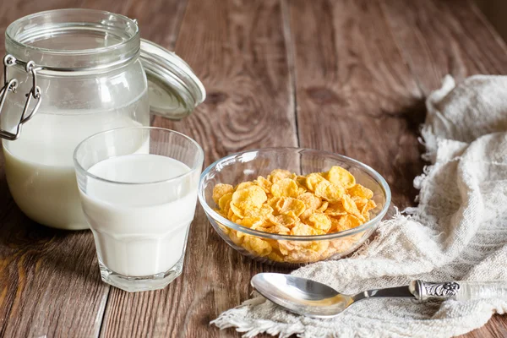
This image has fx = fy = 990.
Tell me which of the glass of milk @ <139, 201> and the jar lid @ <170, 82> sits nearer to the lens.
The glass of milk is in front.
Which is physically bigger? the glass of milk @ <139, 201> or the bowl rim @ <292, 237>
The bowl rim, at its longest.
For my lab report, what is the width of the glass of milk @ <139, 201>?
Looks like 7.7 cm.
Kindly provide the distance between the glass of milk @ <139, 201> and the jar lid @ <170, 82>.
Approximately 14.5 cm.
